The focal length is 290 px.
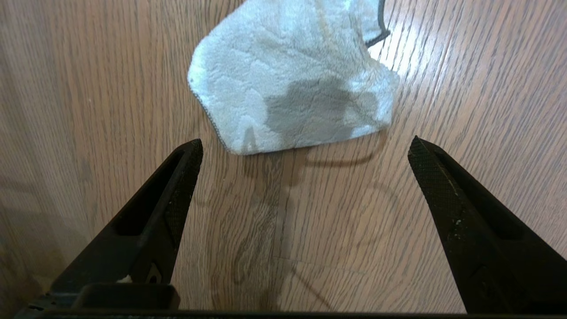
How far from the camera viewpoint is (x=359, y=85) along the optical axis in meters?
0.20

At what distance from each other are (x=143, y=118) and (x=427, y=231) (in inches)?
13.02

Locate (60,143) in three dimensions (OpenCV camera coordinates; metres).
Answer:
(-0.262, -0.016, 0.332)

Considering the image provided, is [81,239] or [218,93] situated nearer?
[218,93]

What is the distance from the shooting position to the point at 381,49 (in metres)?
0.25

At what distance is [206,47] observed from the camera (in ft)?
0.77

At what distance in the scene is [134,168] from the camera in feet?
1.08

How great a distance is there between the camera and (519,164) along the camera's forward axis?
270mm

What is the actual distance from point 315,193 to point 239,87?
0.14m

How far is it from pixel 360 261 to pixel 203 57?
27.7 cm

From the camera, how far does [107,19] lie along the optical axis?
0.27m

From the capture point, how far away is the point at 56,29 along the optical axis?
0.28 m

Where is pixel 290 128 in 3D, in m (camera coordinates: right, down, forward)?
(0.006, -0.026, 0.254)

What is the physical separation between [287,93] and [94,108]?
224 millimetres

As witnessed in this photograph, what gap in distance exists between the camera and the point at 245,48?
220mm

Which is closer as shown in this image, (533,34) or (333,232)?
(533,34)

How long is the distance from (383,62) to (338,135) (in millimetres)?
75

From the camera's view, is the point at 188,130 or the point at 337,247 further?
the point at 337,247

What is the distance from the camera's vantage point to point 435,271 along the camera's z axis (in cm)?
33.0

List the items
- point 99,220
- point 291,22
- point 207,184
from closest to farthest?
point 291,22, point 207,184, point 99,220

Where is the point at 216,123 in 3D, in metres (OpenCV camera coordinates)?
(-0.064, -0.032, 0.271)

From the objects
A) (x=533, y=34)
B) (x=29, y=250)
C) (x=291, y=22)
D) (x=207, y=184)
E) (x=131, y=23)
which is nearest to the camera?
(x=291, y=22)

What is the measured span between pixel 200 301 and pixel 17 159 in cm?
29.6
